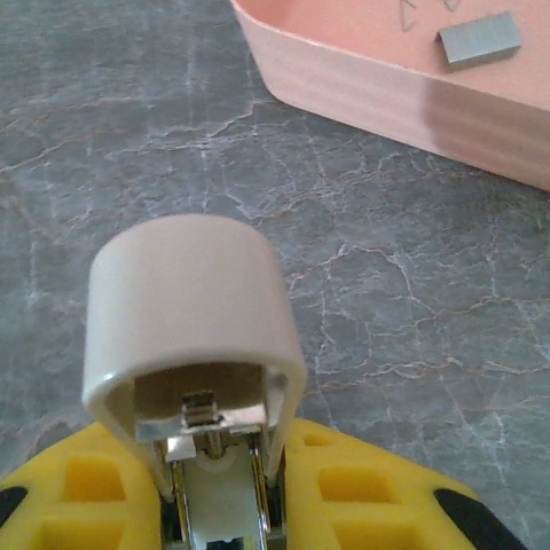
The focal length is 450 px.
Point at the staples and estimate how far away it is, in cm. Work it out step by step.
Pixel: (479, 38)
Edges: (443, 50), (518, 32)
Apparent size = √((518 − 443)² + (50 − 32)²) = 77 px
Real size ≈ 2.2 cm
Depth = focal length × real size / apparent size = 450 × 2.2 / 77 = 12.9 cm
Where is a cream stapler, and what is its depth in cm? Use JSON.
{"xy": [196, 309], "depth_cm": 5.0}
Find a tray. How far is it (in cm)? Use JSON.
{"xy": [408, 97], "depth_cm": 11.2}
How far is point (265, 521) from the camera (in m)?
0.072
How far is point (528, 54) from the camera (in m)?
0.139
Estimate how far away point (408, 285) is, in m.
0.133
